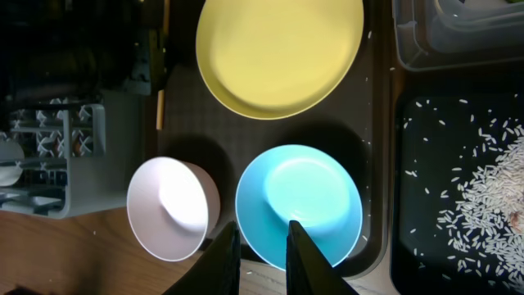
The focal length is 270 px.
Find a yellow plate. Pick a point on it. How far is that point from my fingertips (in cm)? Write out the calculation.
Where the fingertips would meet: pixel (259, 244), depth ≈ 9.5 cm
Yellow plate: pixel (277, 45), depth ≈ 29.5 cm
Ahead = object depth − fingertip depth = 29.5 − 9.5 = 20.0 cm
Right of the fingertips ≈ 2.0 cm
Down from the fingertips ≈ -14.7 cm
Total distance = √(ahead² + right² + down²) = √(20.0² + 2.0² + (-14.7)²) = 24.9 cm
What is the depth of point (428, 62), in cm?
24.1
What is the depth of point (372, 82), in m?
0.260
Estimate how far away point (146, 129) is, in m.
0.368
